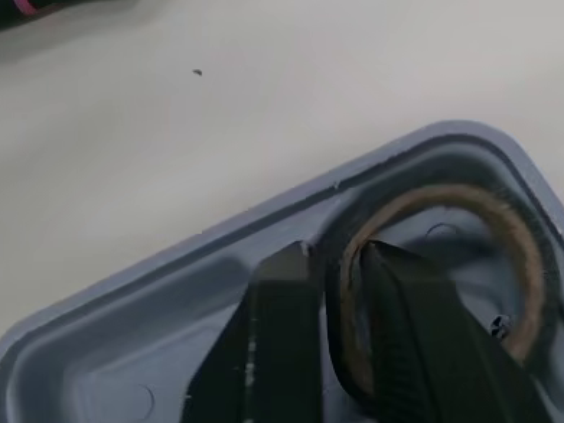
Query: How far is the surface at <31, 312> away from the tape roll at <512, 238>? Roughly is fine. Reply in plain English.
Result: I'd say 113mm.
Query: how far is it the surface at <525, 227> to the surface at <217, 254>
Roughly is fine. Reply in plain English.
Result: About 59mm, straight-line.
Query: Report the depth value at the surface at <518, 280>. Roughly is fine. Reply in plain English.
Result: 98mm or so.
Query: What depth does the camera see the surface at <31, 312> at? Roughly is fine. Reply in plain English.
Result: It's roughly 141mm from the lens.
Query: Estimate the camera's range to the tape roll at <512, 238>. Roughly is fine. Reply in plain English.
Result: The tape roll at <512, 238> sits about 99mm away.
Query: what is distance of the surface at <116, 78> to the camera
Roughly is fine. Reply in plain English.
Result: I'd say 162mm.
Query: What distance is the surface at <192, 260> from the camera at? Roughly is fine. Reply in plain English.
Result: Close to 115mm.
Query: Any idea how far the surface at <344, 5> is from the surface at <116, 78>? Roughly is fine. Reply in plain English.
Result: Best guess: 67mm.
